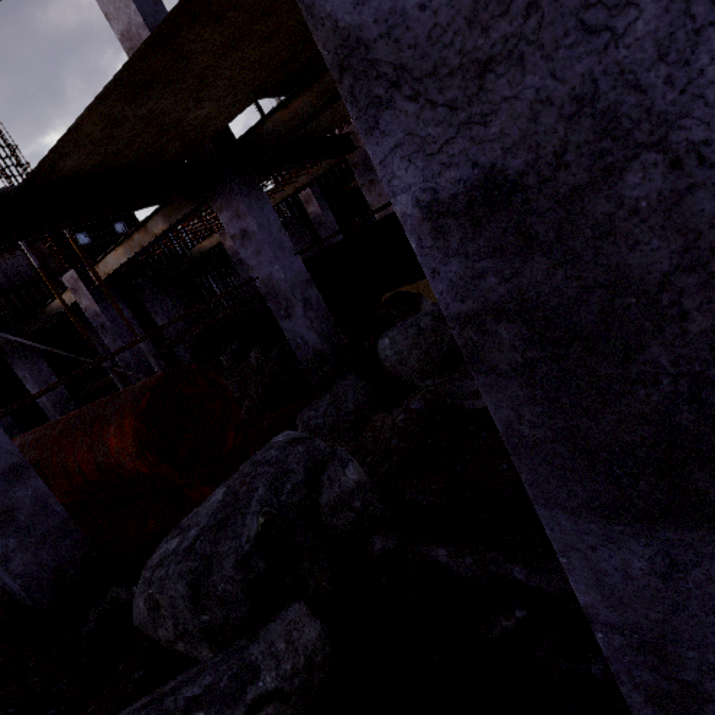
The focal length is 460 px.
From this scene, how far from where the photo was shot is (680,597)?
3.33 ft

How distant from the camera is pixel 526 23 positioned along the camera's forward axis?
685 mm

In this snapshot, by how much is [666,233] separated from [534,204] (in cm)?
20

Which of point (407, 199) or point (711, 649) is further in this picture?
point (711, 649)

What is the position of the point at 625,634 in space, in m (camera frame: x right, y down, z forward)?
(0.64, 0.66, 1.13)

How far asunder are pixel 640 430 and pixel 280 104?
21.8ft

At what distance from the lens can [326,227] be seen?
59.0 feet

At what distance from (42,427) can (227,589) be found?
5.81 m

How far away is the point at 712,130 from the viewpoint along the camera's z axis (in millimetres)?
655

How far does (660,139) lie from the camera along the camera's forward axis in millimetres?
682

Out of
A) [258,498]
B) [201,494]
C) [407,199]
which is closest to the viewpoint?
[407,199]

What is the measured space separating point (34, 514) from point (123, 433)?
3.54ft

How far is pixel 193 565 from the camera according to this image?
8.42ft

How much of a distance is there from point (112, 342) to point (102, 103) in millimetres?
7467

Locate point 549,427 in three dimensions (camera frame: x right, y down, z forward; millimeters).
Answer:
(390, 144, 964)

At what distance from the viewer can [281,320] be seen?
781 cm

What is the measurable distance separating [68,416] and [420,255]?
664 cm

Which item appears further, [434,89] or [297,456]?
[297,456]

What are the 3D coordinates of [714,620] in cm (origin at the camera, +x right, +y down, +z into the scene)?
(75, 55, 100)

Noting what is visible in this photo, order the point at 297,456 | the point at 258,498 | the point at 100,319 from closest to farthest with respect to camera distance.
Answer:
the point at 258,498
the point at 297,456
the point at 100,319

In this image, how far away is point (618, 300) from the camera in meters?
0.80

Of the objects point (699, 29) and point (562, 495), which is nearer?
point (699, 29)

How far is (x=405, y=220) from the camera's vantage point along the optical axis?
0.89m
